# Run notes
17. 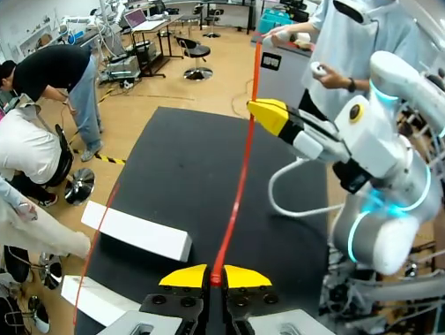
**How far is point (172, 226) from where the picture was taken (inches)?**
About 18.9 in

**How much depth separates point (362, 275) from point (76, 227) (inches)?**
About 15.9 in

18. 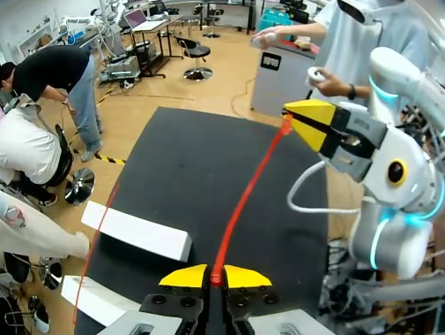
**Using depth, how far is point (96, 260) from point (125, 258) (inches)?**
About 4.0 in

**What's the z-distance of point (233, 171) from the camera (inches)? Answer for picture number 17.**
About 22.9 in

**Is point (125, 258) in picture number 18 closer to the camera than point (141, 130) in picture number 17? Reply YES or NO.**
YES

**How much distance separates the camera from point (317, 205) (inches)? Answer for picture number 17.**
About 21.0 in

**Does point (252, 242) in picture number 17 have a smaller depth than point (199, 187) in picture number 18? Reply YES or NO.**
YES

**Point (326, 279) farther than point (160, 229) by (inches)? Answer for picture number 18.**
About 21.5 in

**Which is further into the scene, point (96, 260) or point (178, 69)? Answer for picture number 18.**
Point (178, 69)

